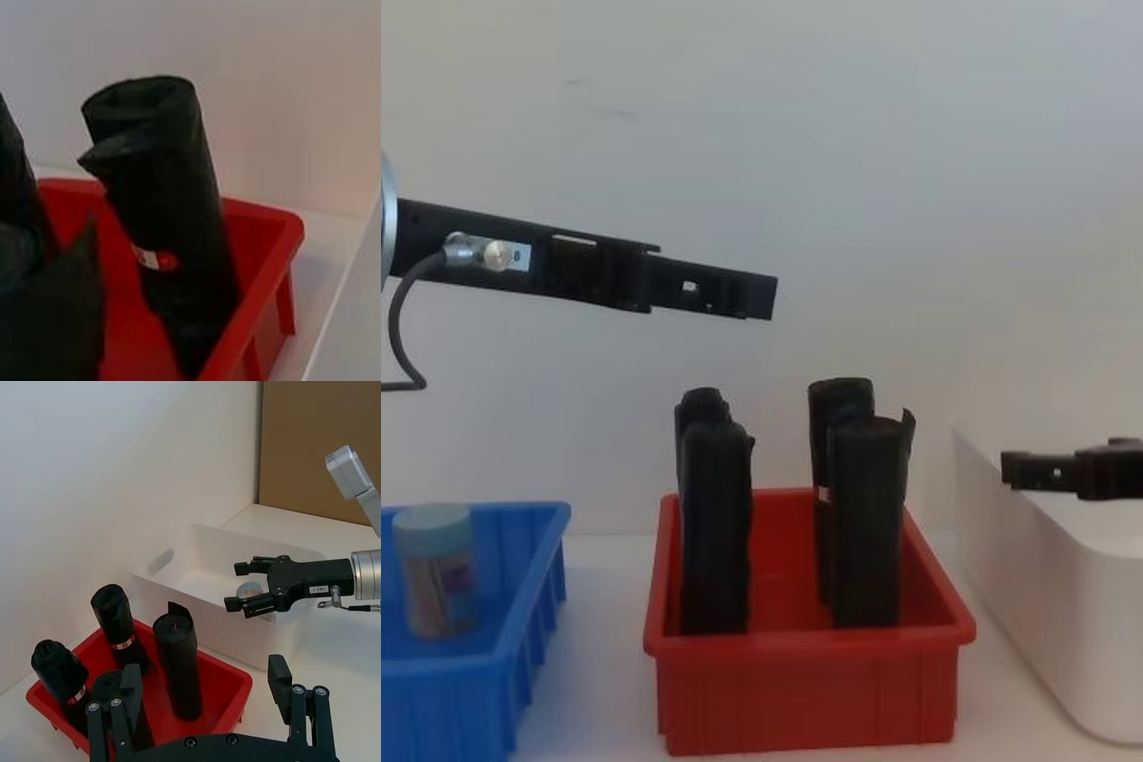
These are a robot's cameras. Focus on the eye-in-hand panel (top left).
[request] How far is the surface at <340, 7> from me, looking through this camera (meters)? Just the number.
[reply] 0.380
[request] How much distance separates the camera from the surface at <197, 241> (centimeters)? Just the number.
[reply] 31.1
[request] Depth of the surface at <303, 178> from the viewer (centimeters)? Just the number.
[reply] 46.8
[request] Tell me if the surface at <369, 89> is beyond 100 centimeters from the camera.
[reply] No.
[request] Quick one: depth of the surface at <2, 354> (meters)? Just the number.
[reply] 0.209
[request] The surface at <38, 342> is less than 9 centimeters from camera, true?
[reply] No.
